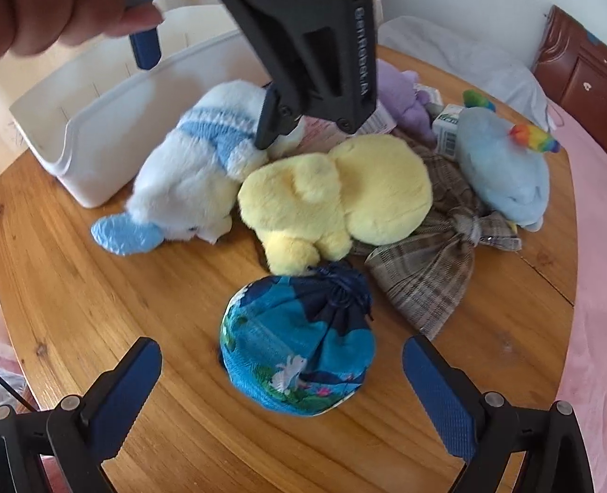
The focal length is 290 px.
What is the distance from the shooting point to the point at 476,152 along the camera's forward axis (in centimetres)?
14.3

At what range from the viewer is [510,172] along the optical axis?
131 mm

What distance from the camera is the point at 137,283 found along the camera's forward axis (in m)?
0.161

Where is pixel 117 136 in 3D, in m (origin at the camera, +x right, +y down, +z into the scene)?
(-0.145, -0.089, 0.183)

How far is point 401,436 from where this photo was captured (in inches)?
4.81

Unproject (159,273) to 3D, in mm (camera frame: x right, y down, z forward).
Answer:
(-90, 17, 165)

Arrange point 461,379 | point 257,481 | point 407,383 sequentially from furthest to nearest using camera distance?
point 407,383 > point 257,481 > point 461,379

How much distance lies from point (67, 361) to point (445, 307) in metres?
0.234

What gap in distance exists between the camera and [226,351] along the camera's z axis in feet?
0.398

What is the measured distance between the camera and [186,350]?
0.142 m

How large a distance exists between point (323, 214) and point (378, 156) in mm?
44

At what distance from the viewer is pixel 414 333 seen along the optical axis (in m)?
0.154

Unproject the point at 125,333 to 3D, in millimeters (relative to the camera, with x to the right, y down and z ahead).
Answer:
(-105, 52, 143)

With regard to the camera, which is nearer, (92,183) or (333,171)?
(333,171)

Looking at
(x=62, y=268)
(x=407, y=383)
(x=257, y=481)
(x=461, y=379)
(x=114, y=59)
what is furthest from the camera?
(x=114, y=59)

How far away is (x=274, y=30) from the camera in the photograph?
0.270 ft

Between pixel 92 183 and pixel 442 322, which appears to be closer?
pixel 442 322

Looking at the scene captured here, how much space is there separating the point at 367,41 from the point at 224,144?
104 mm

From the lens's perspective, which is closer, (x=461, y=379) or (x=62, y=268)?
(x=461, y=379)

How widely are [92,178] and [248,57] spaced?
0.191 meters

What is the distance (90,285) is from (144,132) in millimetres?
133

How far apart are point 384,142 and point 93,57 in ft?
1.326

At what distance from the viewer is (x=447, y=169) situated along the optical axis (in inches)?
7.61
